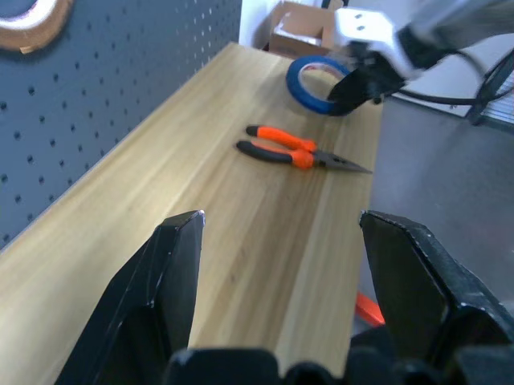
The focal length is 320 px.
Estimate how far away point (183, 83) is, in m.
0.460
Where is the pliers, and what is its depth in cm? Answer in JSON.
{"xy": [303, 156], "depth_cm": 37.9}
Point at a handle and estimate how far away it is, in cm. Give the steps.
Position in the image: (274, 134)
Opposite edges: (247, 126), (315, 148)
Size in the image = √((315 − 247)² + (148 − 126)²) = 71 px
Actual size ≈ 9.1 cm
Depth = focal length × actual size / size in the image = 320 × 9.1 / 71 = 41.0 cm
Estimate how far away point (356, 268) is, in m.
0.298
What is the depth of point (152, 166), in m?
0.346
